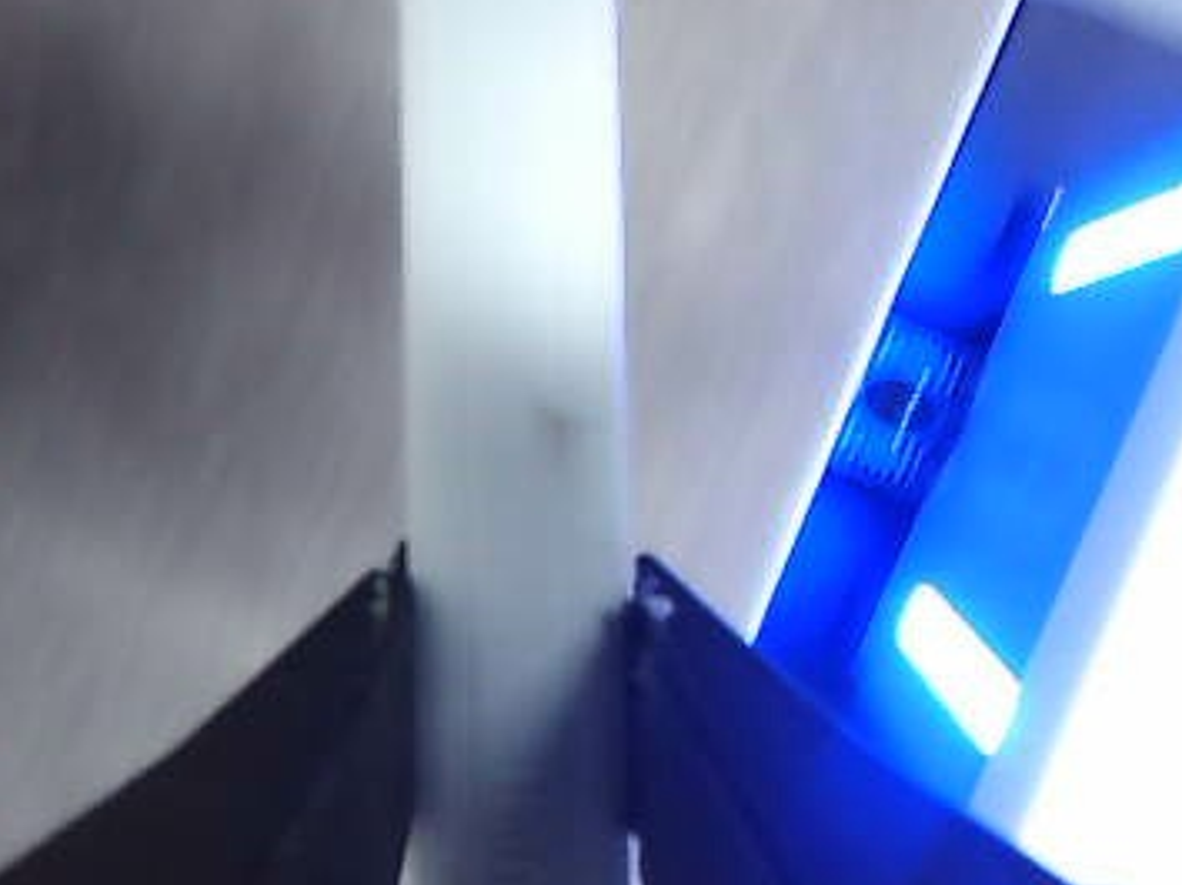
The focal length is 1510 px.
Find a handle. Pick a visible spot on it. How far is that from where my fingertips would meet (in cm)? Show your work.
Where the fingertips would meet: at (531, 667), depth ≈ 12.3 cm
Handle: at (502, 165), depth ≈ 11.4 cm
Forward = object depth - fingertip depth = 11.4 - 12.3 = -0.9 cm
Right of the fingertips ≈ -0.2 cm
Down from the fingertips ≈ -4.0 cm
Distance = sqrt(forward^2 + right^2 + down^2) = sqrt((-0.9)^2 + (-0.2)^2 + (-4.0)^2) = 4.1 cm
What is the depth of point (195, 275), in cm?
23.6
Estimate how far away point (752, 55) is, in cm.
23.6
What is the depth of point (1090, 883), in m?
0.228
